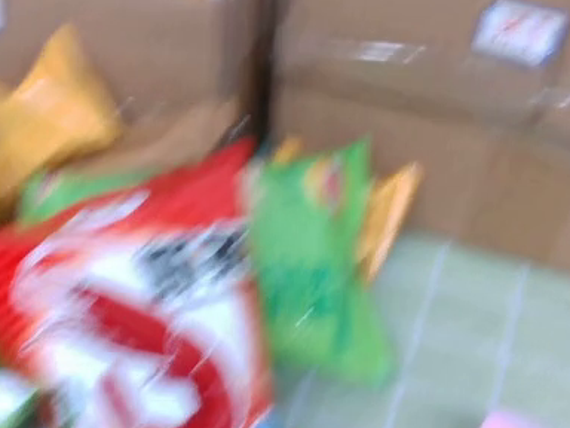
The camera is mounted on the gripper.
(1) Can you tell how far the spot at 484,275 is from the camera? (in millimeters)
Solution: 569 mm
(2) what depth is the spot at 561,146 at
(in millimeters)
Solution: 515 mm
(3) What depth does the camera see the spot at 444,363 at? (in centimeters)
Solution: 51.4 cm
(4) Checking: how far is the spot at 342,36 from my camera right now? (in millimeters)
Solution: 510 mm
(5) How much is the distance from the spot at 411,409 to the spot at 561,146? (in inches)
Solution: 6.6 in
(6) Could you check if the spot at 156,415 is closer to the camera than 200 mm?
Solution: no
